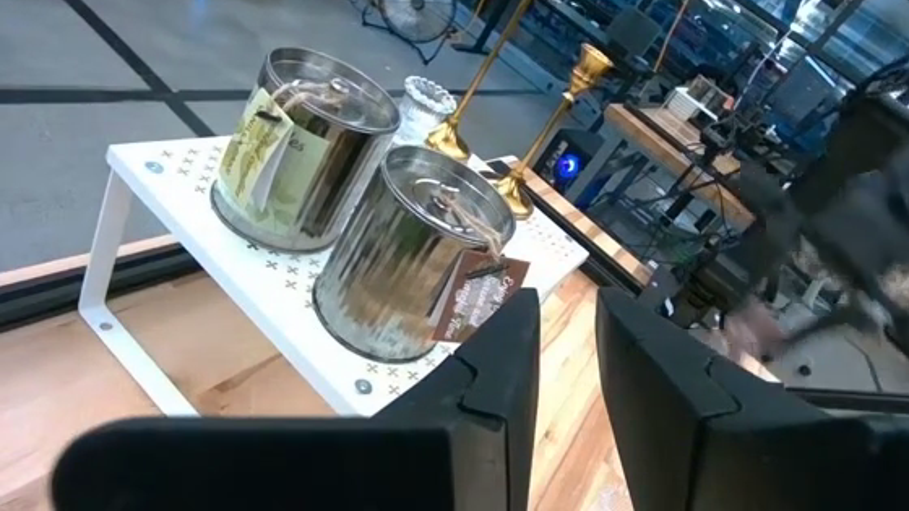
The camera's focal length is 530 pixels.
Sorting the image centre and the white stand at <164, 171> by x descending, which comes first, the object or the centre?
The centre
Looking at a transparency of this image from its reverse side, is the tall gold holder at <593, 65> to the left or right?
Left
